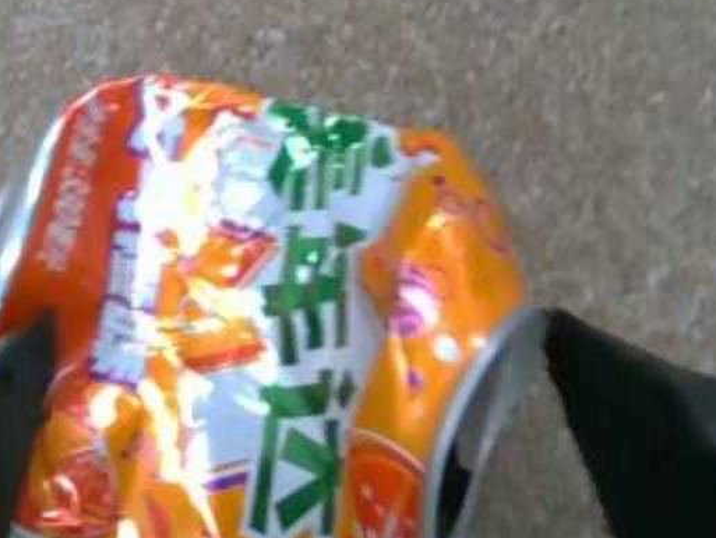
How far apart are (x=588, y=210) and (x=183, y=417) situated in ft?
0.349

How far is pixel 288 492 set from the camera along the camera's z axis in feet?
0.360

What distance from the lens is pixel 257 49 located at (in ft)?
0.655

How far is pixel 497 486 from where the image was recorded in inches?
6.11

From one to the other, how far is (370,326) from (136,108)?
0.187ft

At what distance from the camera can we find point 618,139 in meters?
0.178

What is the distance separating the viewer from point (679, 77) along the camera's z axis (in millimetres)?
181

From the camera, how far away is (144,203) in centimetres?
12.6

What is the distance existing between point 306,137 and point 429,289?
3.2 cm

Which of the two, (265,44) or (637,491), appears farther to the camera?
(265,44)

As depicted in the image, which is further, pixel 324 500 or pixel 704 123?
pixel 704 123

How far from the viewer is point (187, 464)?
111 millimetres

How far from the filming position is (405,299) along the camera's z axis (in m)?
0.116

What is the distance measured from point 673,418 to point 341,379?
1.89 inches

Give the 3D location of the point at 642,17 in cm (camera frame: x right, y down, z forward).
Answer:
(6.9, -4.6, 18.7)

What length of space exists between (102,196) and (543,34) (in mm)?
120

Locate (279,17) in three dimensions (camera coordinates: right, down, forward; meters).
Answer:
(-0.024, -0.055, 0.202)

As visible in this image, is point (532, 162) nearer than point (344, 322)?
No

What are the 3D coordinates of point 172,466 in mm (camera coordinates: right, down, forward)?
(-32, 25, 111)

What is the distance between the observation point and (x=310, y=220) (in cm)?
12.2
